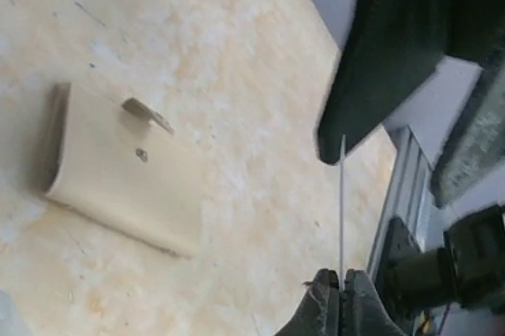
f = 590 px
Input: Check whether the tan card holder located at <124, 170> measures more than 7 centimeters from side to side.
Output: yes
